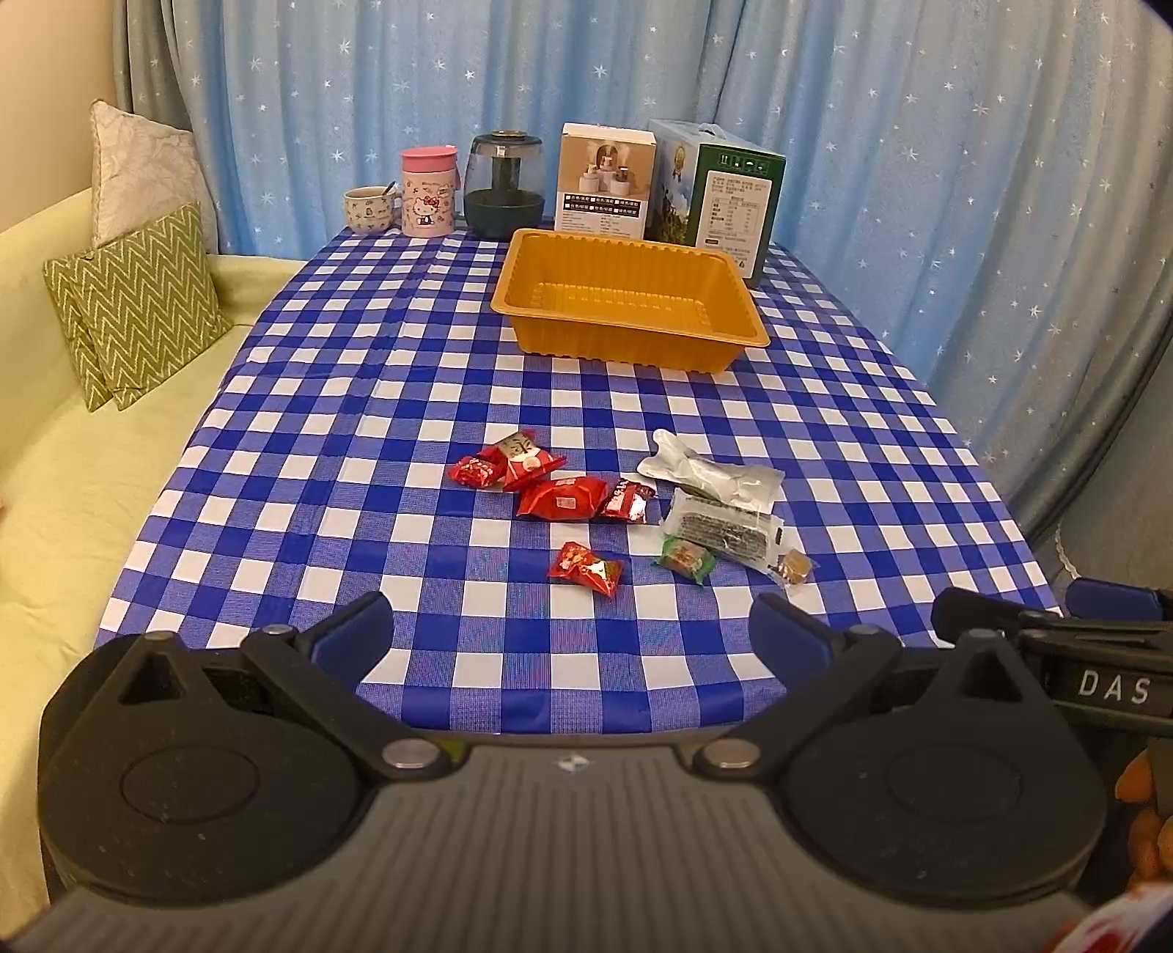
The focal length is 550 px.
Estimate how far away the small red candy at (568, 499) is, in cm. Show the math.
Actual size ≈ 6.3 cm
Opposite edges: (518, 506), (605, 494)
Apparent size = √((605 − 518)² + (506 − 494)²) = 88 px
Distance = focal length × actual size / apparent size = 550 × 6.3 / 88 = 39.4 cm
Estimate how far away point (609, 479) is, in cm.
43.5
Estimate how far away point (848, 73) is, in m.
0.716
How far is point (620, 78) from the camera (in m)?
0.850
